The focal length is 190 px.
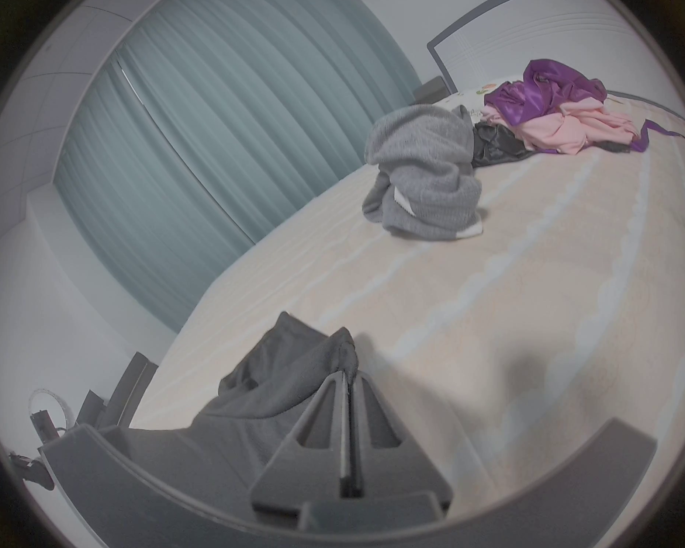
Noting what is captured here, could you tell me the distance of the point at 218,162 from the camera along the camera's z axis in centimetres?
106.5

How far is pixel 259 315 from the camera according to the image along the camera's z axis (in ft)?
0.95

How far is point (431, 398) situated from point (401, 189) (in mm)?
184

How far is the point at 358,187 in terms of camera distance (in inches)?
21.24

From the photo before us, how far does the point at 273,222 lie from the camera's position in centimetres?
135.0

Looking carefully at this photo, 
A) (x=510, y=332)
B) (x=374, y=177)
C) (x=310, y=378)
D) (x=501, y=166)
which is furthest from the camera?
(x=374, y=177)

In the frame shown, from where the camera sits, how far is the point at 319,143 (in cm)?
111.4

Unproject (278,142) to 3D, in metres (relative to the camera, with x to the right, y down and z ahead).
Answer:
(-0.422, -0.865, 1.072)

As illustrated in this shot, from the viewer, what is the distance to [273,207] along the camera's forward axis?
1.29 meters

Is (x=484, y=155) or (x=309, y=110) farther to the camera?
(x=309, y=110)

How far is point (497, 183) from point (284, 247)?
19.31 inches

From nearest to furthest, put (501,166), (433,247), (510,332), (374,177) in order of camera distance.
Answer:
(510,332) < (433,247) < (501,166) < (374,177)

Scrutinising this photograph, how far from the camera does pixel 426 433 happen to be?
7.4 centimetres

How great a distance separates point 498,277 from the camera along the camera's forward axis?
0.358 feet

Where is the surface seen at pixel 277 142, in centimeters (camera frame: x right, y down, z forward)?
(-43.0, -86.4, 107.4)

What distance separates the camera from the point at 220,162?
106.7 cm

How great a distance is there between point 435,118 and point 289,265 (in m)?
0.35

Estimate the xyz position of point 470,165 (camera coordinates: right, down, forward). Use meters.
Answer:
(0.183, -0.155, 0.219)

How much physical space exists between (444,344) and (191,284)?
2050 millimetres

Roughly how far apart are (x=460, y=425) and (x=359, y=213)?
0.35 meters

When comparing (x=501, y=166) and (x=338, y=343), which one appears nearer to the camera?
(x=338, y=343)

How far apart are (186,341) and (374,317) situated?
67.1 cm

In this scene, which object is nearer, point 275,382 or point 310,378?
point 310,378
